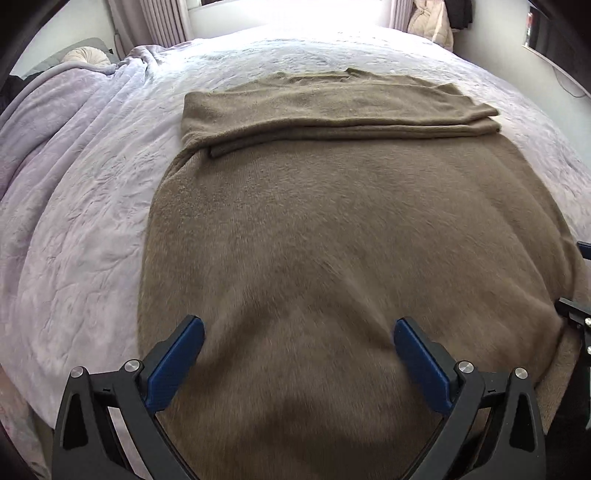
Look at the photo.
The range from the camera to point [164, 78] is 43.8 centimeters.
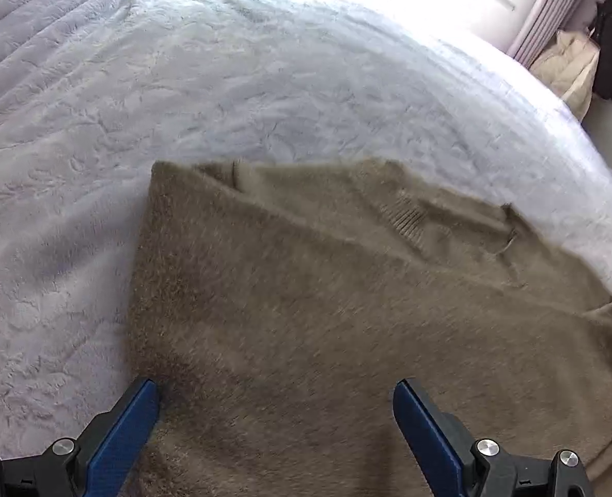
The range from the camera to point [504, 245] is 21.4 centimeters.
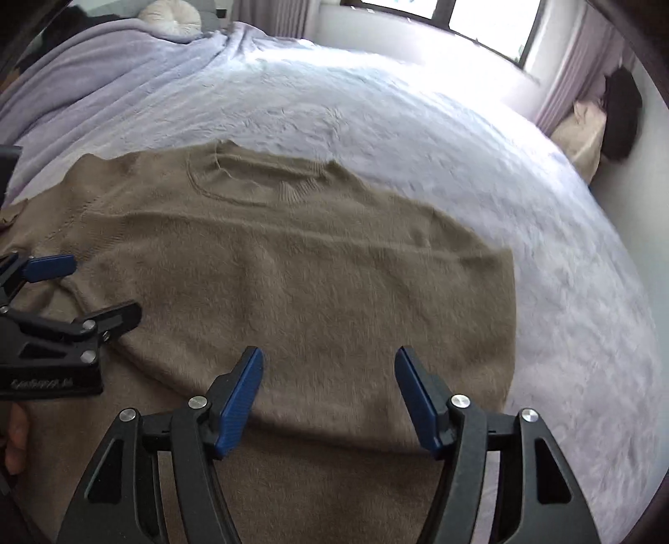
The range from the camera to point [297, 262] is 16.9 centimeters.
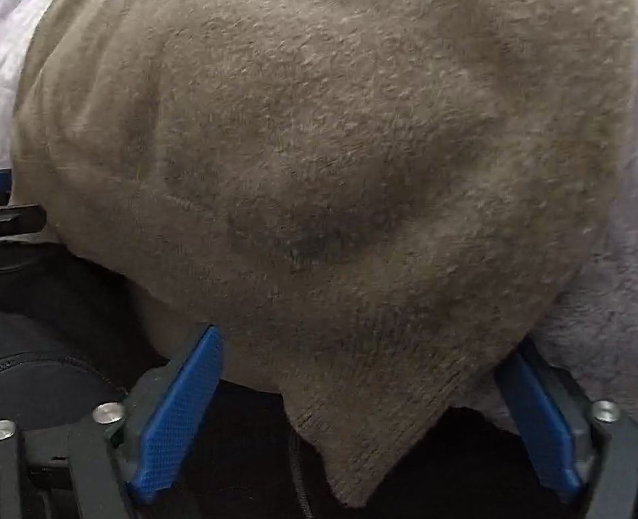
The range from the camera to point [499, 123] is 8.4 centimeters.
